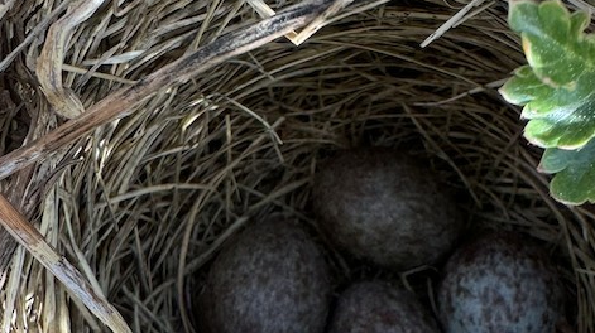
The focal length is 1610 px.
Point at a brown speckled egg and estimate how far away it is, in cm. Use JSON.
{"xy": [265, 300], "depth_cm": 20.3}
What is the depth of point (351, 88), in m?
0.201
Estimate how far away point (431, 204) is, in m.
0.207
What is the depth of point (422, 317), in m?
0.210
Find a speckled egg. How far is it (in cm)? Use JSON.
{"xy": [500, 310], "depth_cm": 20.0}
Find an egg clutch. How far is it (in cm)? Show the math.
Pixel: (383, 295)
Opposite edges: (201, 278), (556, 314)
Apparent size = √((556 − 201)² + (314 − 278)²) = 357 px
Real size ≈ 4.6 cm
Depth = focal length × real size / apparent size = 1610 × 4.6 / 357 = 20.7 cm
